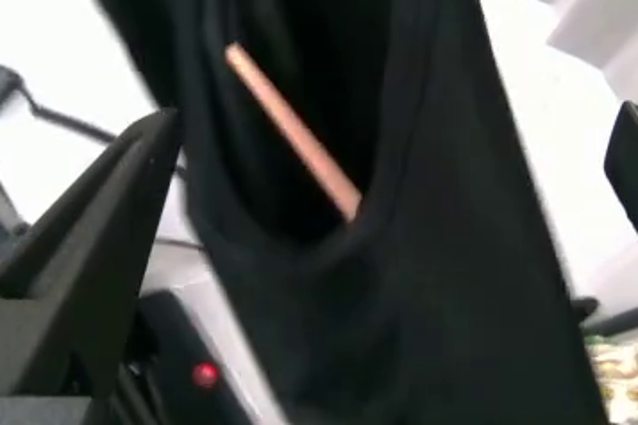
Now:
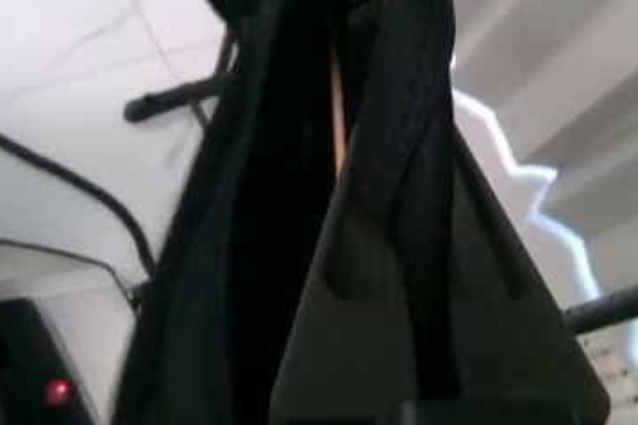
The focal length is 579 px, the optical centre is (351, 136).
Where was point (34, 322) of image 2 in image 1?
[177, 311]
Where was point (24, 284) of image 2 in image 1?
[163, 277]
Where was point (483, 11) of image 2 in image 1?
out of view
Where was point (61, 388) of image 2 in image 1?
[207, 371]
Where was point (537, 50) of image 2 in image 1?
out of view
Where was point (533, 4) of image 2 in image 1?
out of view
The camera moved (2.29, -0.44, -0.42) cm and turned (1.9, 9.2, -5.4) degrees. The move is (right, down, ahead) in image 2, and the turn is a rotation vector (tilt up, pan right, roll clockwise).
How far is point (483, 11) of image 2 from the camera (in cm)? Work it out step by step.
Match in image 1: out of view, so can't triangulate
Estimated depth ≈ 131.8 cm
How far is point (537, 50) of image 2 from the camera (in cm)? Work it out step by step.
Match in image 1: out of view, so can't triangulate
Estimated depth ≈ 122.9 cm
